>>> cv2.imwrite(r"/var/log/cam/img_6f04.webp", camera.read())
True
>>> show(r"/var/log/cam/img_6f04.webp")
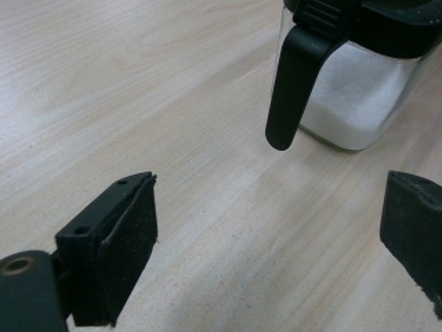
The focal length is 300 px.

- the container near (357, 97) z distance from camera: 143mm
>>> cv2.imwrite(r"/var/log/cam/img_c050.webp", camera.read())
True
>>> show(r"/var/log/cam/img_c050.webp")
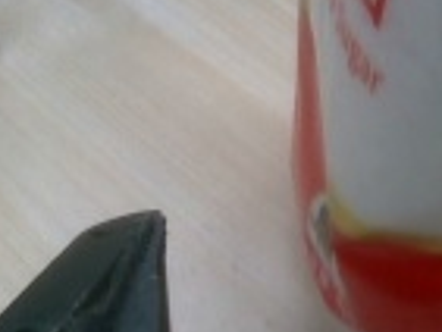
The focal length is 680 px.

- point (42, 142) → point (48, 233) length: 37mm
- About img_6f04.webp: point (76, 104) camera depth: 199mm
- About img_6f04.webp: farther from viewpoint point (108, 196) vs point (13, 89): Point (13, 89)
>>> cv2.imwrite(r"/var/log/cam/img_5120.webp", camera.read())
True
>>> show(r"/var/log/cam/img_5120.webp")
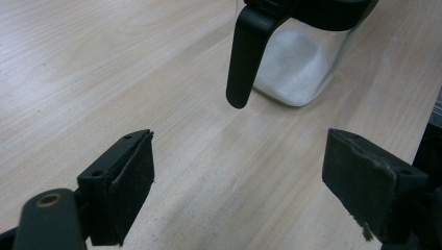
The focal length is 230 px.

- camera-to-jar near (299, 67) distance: 144mm
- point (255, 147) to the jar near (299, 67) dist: 59mm
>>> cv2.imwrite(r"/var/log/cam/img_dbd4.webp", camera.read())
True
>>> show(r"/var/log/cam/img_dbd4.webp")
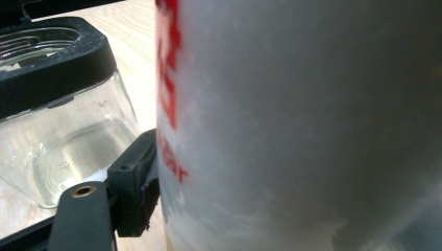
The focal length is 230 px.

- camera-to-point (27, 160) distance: 116mm
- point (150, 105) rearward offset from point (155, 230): 87mm
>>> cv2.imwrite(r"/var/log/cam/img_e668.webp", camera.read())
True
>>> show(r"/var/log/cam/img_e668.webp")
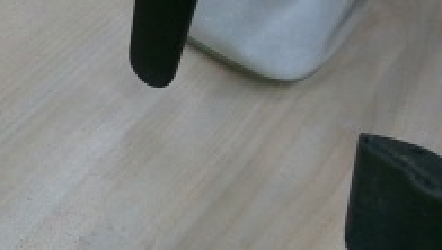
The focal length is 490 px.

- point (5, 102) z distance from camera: 151mm
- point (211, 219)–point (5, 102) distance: 76mm
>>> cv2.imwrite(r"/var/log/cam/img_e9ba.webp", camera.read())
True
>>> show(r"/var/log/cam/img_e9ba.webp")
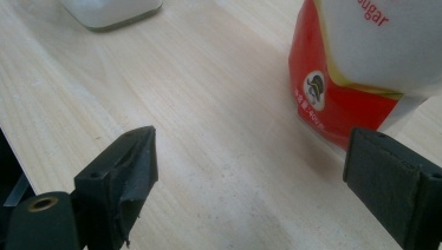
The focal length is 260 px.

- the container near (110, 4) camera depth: 192mm
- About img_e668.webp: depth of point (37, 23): 173mm
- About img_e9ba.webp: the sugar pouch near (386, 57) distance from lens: 98mm
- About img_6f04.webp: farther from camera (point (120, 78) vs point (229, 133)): Point (120, 78)
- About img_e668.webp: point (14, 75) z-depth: 157mm
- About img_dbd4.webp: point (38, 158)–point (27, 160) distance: 5mm
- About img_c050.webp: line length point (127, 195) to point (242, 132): 42mm
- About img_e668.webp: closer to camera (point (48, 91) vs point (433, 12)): Point (48, 91)
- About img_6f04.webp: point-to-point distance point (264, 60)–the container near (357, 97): 101mm
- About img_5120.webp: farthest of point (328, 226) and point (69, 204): Point (328, 226)
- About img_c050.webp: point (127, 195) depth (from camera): 203mm
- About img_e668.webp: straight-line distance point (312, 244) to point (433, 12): 118mm
